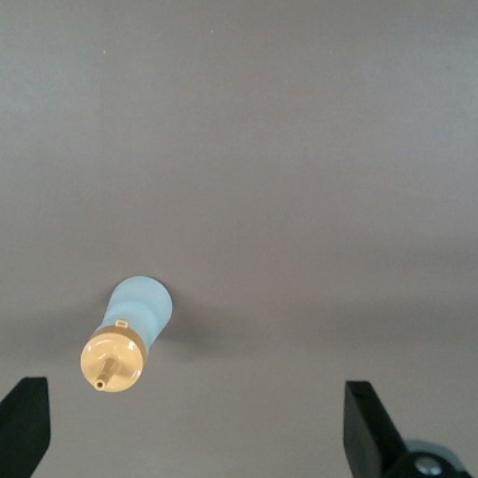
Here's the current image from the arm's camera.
Where does the bottle at (126, 337) sit, left or right, with respect to the gripper?
left
How much further along its pointing direction must the tool tip go to reach the level of the bottle at (126, 337)?
~0.252 m
